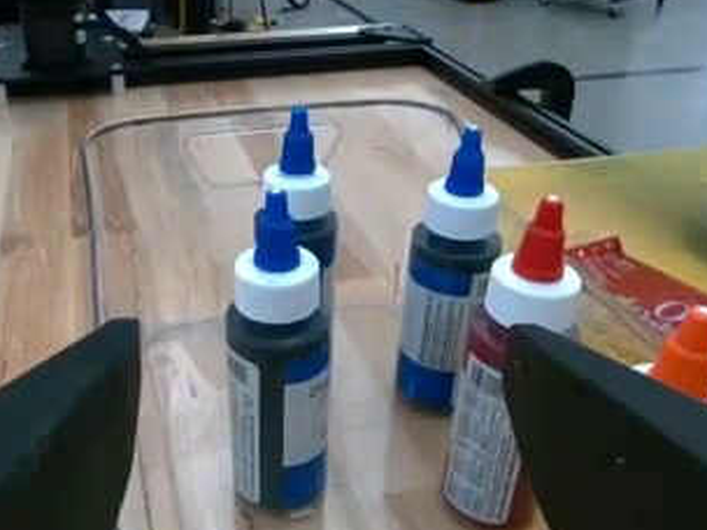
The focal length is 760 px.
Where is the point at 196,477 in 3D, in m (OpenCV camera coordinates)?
(-0.062, 0.084, 0.296)

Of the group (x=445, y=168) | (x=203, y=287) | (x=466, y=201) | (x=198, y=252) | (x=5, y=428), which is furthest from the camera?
(x=445, y=168)

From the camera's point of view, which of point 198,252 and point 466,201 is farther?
point 198,252

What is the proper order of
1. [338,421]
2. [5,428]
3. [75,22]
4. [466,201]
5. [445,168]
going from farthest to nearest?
[75,22] → [445,168] → [338,421] → [466,201] → [5,428]

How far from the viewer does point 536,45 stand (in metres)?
4.30

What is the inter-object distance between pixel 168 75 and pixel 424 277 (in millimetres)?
496

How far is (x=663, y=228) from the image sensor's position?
43.3 centimetres

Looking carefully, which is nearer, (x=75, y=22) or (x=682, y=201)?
(x=682, y=201)

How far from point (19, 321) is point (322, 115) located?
1.185 ft

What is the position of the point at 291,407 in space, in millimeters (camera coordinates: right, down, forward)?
(-21, 47, 254)

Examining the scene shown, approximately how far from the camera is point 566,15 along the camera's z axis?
16.278ft

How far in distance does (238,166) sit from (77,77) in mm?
219

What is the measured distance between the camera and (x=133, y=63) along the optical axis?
27.69 inches

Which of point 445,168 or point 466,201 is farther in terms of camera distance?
point 445,168

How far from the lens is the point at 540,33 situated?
4514mm

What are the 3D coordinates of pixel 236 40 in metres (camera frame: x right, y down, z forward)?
(-0.128, -0.242, 0.794)

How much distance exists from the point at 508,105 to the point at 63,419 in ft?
2.09

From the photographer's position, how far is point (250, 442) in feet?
0.87

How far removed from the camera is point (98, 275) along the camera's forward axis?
0.41 meters

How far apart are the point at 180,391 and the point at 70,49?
0.46m

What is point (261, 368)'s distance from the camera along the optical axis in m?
0.24

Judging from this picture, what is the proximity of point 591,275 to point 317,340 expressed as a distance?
18.6 centimetres

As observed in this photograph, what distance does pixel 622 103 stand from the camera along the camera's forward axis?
3560mm
